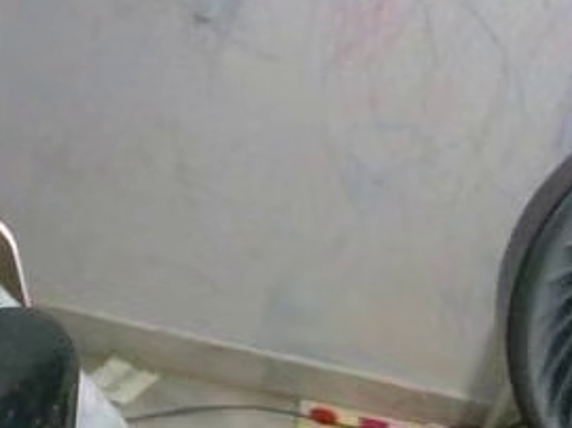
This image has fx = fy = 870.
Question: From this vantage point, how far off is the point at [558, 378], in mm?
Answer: 498mm

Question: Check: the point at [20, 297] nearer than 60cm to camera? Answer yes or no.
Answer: yes

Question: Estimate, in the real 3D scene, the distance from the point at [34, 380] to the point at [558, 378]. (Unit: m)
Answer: 0.460m

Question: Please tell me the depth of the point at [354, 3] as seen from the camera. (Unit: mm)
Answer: 1313mm

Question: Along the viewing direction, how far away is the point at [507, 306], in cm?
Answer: 50.4cm

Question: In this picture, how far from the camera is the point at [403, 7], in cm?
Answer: 131.1cm

